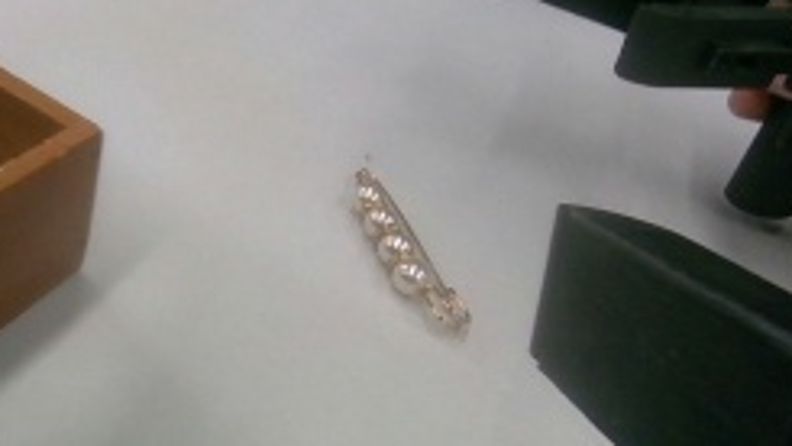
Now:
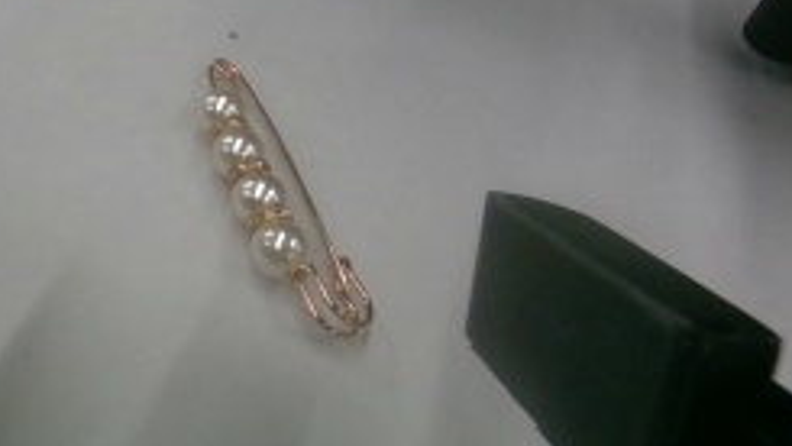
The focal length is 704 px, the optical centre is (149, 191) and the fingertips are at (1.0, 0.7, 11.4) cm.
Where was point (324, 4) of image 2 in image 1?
[429, 143]
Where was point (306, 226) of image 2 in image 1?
[427, 267]
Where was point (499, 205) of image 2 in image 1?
[572, 218]
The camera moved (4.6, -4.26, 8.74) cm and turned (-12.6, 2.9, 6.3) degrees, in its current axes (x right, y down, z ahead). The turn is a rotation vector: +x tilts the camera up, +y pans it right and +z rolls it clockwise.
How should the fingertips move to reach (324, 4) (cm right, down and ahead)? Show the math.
In image 1: (429, 143)
Lens distortion: small
Corrected for the turn = (429, 143) rotated by (12.6, -2.9, -6.3) degrees = (384, -45)
Parallax in x = 384 − 324 = 60 px
Pixels from centre = 384 − 149 = 235 px
Depth = (focal length × move right − pixels from centre × move ahead) ÷ parallax = (704 × 4.6 − 235 × 8.74) ÷ 60 = (3238.4 − 2053.9) ÷ 60 = 1184.5 ÷ 60 = 19.7 cm
Right of the camera = (x − centre x) × depth ÷ focal length = (324 − 149) × 19.7 ÷ 704 = 4.9 cm
Down from the camera = (y − centre y) × depth ÷ focal length = (4 − 191) × 19.7 ÷ 704 = -5.2 cm
Offset = (right, down, depth) − fingertips = (4.9, -5.2, 19.7) − (1.0, 0.7, 11.4) = (3.9, -5.9, 8.3) cm
Is that point where the fingertips would close? no
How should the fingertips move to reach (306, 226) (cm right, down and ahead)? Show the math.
In image 1: (427, 267)
Lens distortion: small
Corrected for the turn = (427, 267) rotated by (12.6, -2.9, -6.3) degrees = (386, 83)
Parallax in y = 83 − 226 = -143 px
Pixels from centre = 83 − 191 = -108 px
Depth = (focal length × move down − pixels from centre × move ahead) ÷ parallax = (704 × (-4.26) − (-108) × 8.74) ÷ (-143) = (-2999.04 − (-943.92)) ÷ (-143) = -2055.12 ÷ (-143) = 14.4 cm
Right of the camera = (x − centre x) × depth ÷ focal length = (306 − 149) × 14.4 ÷ 704 = 3.2 cm
Down from the camera = (y − centre y) × depth ÷ focal length = (226 − 191) × 14.4 ÷ 704 = 0.7 cm
Offset = (right, down, depth) − fingertips = (3.2, 0.7, 14.4) − (1.0, 0.7, 11.4) = (2.2, 0.0, 3.0) cm
Is that point where the fingertips would close? no
